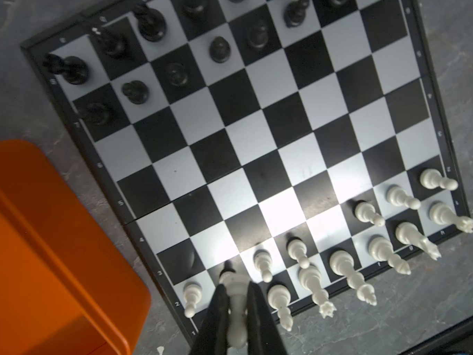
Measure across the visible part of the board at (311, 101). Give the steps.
Physical size ≈ 27.7 cm
Edges: (109, 201), (426, 45)
Size in pixels = √((426 − 109)² + (201 − 45)²) = 353 px
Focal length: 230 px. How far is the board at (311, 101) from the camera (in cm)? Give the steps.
Depth = focal length × physical size ÷ size in pixels = 230 × 27.7 ÷ 353 = 18.0 cm
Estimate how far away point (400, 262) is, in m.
0.182
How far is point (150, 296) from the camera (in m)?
0.218
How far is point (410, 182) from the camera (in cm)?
20.2
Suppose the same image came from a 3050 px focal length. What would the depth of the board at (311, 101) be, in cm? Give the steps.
Depth = focal length × physical size ÷ size in pixels = 3050 × 27.7 ÷ 353 = 239.3 cm
